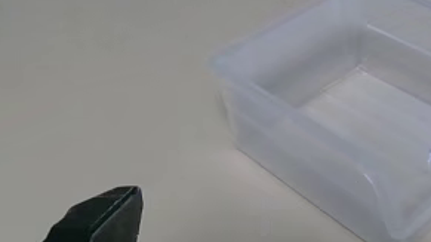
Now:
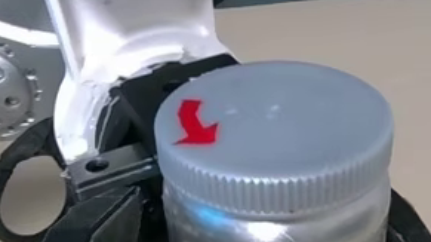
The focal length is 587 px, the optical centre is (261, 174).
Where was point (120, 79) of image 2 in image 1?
out of view
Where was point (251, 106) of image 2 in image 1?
out of view
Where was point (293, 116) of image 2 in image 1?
out of view
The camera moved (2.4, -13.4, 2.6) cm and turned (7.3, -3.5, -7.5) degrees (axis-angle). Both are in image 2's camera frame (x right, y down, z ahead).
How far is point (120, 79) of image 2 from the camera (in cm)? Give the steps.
Match in image 1: out of view, so can't triangulate
Estimated depth ≈ 18.4 cm
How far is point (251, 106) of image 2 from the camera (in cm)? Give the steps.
Match in image 1: out of view, so can't triangulate
Estimated depth ≈ 12.6 cm
